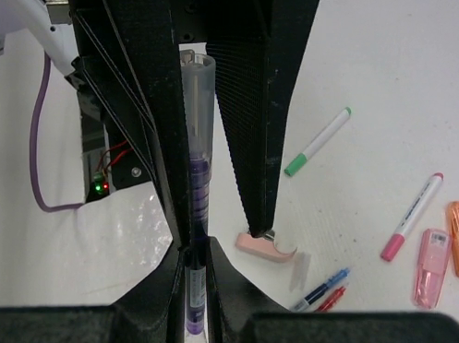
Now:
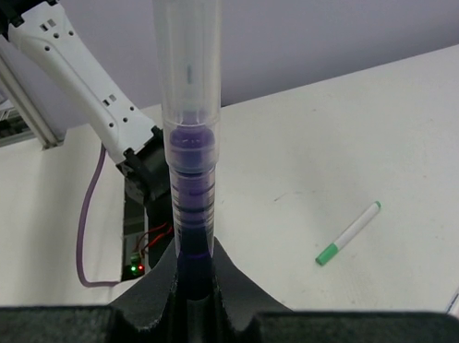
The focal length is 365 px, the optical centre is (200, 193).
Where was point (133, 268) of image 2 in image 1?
[98, 188]
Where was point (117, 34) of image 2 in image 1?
out of view
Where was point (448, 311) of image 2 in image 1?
[408, 216]
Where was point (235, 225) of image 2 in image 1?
hidden
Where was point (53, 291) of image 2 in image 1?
[14, 217]
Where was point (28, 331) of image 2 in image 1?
on the gripper
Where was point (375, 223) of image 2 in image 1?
[344, 131]
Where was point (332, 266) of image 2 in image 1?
[301, 177]
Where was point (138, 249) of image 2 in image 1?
[101, 168]
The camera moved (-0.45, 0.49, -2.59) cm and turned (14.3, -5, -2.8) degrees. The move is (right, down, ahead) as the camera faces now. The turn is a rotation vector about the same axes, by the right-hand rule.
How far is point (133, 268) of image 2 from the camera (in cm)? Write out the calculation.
Match in image 1: (98, 188)
Lens distortion: small
With the camera's turn undone = (98, 188) rotated by (-14.3, 5, 2.8) degrees = (128, 276)
Disparity in y = 276 − 268 = 8 px, too small to triangulate
Depth by eye ≈ 52.2 cm
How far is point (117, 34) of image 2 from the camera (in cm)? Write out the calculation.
Match in image 1: out of view, so can't triangulate
Depth by eye ≈ 64.6 cm
